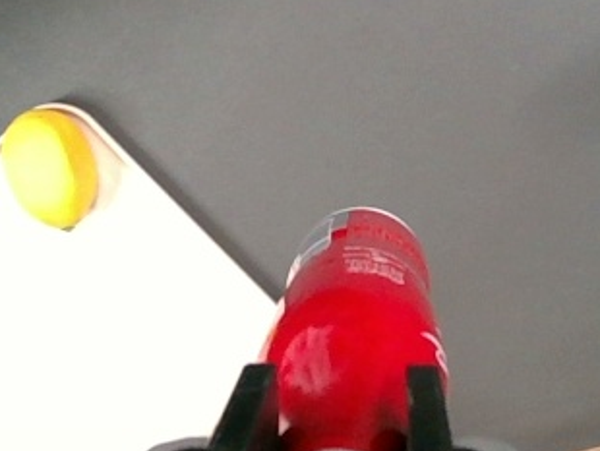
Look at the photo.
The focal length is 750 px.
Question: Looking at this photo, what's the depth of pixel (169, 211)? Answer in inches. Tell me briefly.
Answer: Looks like 21.7 inches.

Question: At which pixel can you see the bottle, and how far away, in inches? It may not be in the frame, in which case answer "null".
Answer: (351, 362), 6.4 inches

